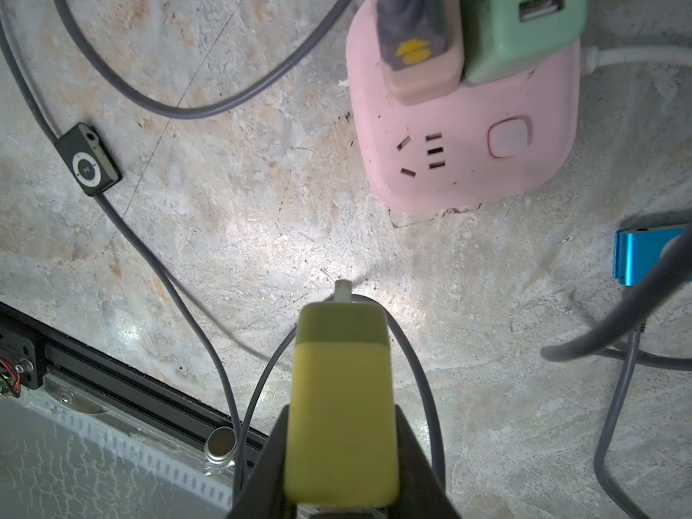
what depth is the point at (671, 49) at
14.0 cm
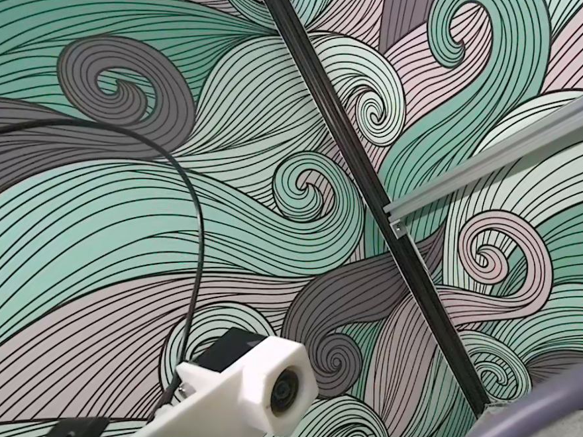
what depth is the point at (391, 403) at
70.7 cm
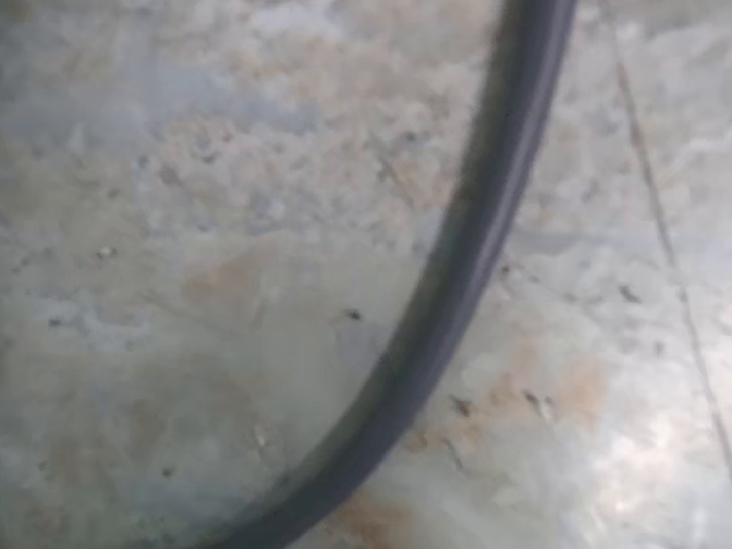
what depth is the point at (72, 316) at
9.0 cm
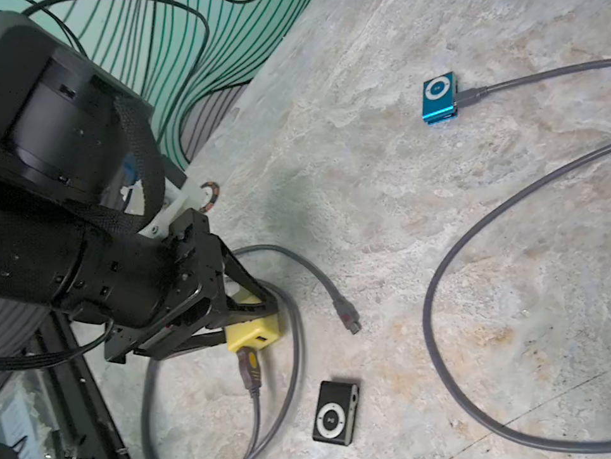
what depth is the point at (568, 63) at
33.2 cm
